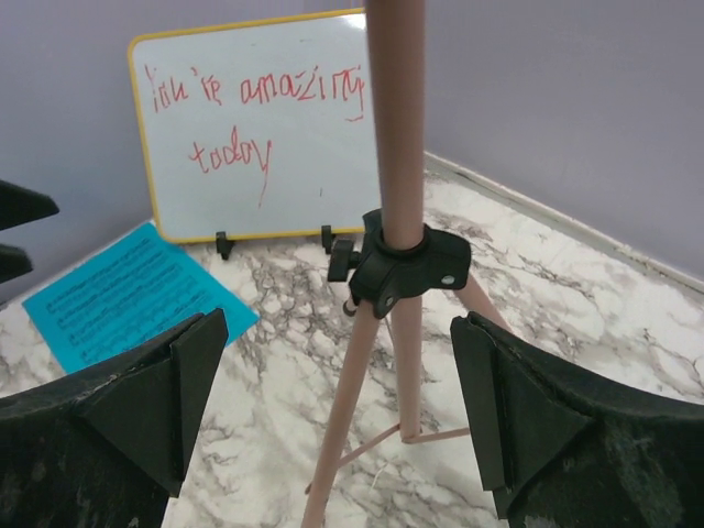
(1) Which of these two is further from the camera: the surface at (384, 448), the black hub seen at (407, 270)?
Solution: the surface at (384, 448)
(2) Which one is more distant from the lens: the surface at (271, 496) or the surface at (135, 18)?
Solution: the surface at (135, 18)
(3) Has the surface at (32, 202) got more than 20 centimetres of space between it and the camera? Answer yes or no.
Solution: yes
